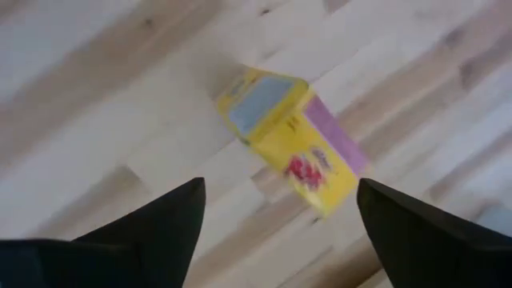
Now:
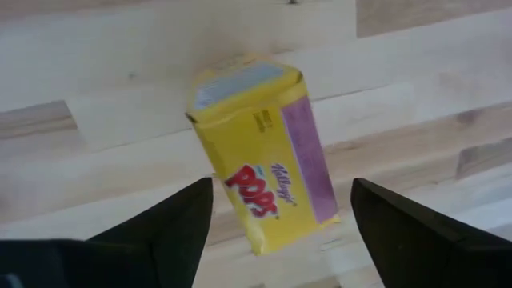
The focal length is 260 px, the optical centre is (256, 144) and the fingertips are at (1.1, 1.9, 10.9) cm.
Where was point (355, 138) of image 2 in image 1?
[360, 96]
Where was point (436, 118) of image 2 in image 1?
[425, 49]
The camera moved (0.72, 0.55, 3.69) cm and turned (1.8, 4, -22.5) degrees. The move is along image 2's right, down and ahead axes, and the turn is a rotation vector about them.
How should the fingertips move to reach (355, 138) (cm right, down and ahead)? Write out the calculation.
Match in image 1: (360, 96)
Lens distortion: small
With the camera's turn undone = (360, 96) rotated by (-1.8, -4, 22.5) degrees = (348, 144)
Shift in x = 348 − 355 = -7 px, too small to triangulate
Estimated depth ≈ 24.4 cm
Right of the camera = (x − centre x) × depth ÷ focal length = (355 − 256) × 24.4 ÷ 260 = 9.3 cm
Down from the camera = (y − centre y) × depth ÷ focal length = (138 − 144) × 24.4 ÷ 260 = -0.6 cm
Offset = (right, down, depth) − fingertips = (9.3, -0.6, 24.4) − (1.1, 1.9, 10.9) = (8.2, -2.5, 13.5) cm
Between the fingers? no
